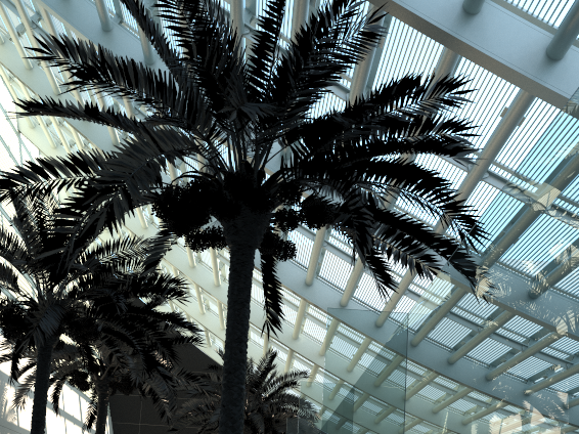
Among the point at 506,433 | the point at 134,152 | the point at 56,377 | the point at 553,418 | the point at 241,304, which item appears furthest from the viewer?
the point at 56,377

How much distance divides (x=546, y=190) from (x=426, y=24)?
681cm

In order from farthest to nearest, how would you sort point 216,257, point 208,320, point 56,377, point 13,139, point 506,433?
1. point 208,320
2. point 13,139
3. point 216,257
4. point 56,377
5. point 506,433

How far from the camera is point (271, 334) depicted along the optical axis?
88.1 ft

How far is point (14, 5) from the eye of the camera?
19797mm

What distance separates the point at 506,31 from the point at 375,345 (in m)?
5.09

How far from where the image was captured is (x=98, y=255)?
49.1 feet

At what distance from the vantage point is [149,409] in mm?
38300

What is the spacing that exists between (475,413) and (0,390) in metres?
18.5

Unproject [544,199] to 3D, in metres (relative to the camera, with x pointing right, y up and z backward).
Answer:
(0.85, 0.05, -3.02)

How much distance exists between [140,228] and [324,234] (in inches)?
450

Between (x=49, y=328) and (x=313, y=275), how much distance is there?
27.9 feet

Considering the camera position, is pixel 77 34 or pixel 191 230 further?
pixel 77 34

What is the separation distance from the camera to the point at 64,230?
8.07m

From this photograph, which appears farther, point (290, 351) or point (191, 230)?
point (290, 351)

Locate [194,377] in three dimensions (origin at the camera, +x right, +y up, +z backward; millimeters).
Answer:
(-2221, -3731, -20610)

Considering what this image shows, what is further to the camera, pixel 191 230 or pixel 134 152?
pixel 191 230

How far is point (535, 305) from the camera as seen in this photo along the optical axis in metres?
2.99

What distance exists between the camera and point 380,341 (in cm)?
547

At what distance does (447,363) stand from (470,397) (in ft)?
1.70

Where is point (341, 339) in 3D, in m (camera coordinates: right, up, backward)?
(0.32, -0.75, -5.47)

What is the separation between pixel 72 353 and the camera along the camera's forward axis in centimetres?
1890

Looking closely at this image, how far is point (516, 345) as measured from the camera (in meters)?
3.15
